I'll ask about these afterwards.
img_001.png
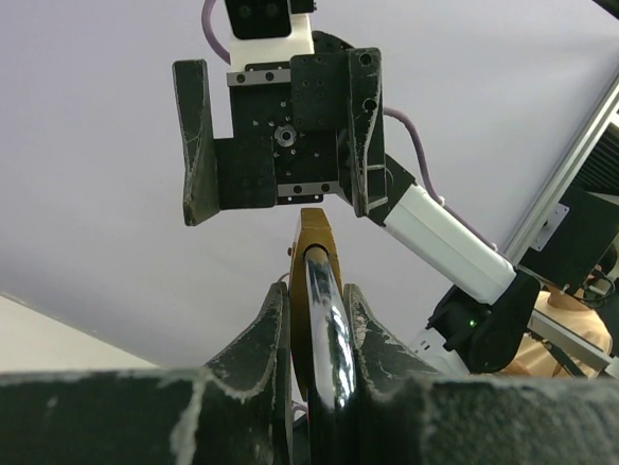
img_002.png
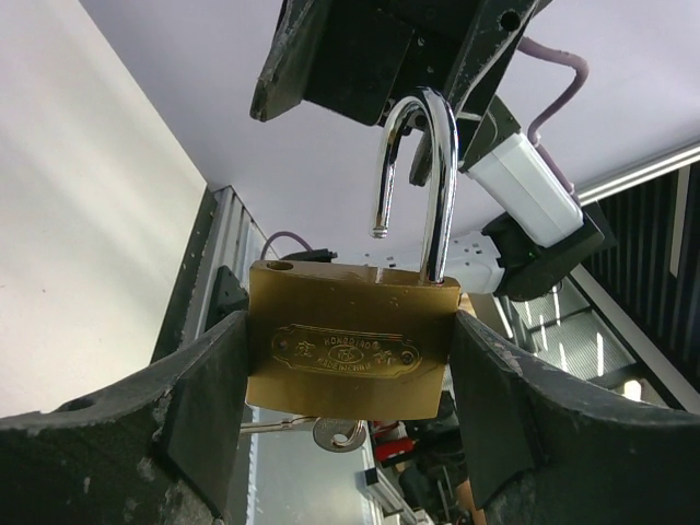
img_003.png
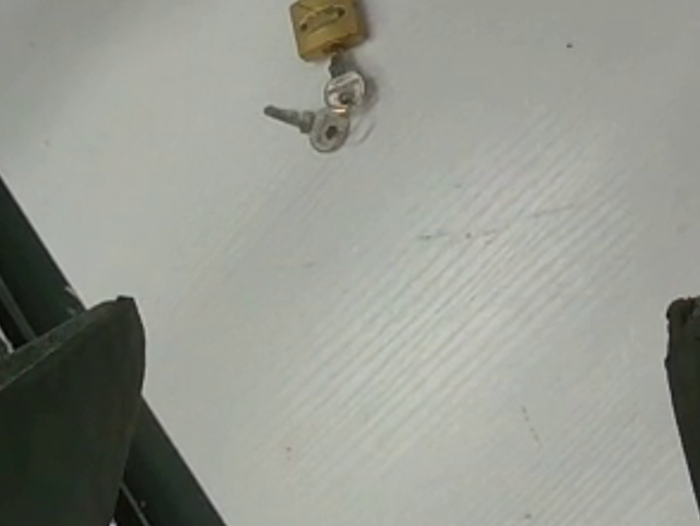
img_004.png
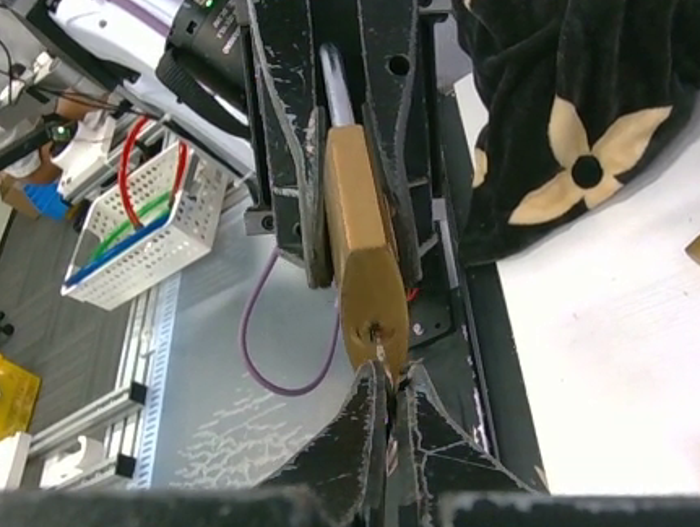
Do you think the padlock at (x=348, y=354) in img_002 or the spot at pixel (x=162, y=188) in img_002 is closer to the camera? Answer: The padlock at (x=348, y=354) in img_002
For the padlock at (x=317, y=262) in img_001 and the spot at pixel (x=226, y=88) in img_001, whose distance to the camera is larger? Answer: The spot at pixel (x=226, y=88) in img_001
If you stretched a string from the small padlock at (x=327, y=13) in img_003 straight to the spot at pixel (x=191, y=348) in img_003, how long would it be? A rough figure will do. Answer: 160 mm
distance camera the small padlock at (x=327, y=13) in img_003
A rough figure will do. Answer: 398 mm
